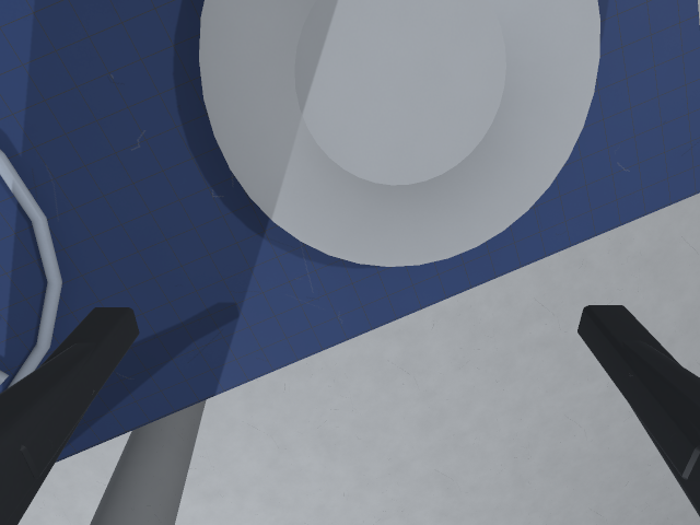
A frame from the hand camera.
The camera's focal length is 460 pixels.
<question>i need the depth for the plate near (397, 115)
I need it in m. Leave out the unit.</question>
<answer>0.186</answer>
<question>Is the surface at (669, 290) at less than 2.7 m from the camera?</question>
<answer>Yes.</answer>
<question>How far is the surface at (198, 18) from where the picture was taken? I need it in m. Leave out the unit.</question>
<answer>0.169</answer>
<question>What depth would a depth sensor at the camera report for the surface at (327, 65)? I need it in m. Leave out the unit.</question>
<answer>0.176</answer>
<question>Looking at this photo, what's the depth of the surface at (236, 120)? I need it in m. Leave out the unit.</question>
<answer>0.171</answer>
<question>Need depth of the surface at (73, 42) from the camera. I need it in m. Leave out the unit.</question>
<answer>0.166</answer>
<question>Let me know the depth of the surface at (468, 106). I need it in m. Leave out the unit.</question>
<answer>0.189</answer>
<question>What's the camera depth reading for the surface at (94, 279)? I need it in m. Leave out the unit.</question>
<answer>0.197</answer>
